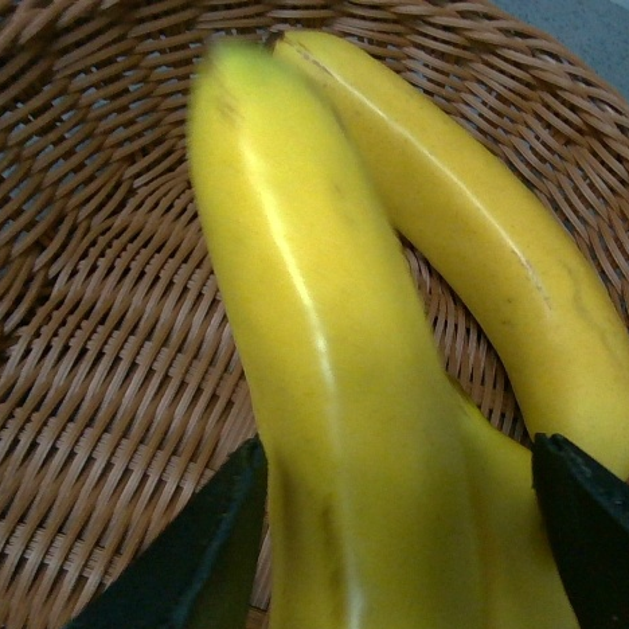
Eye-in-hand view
the banana @ 325,390 distance (gripper tips) (cm): 1.5
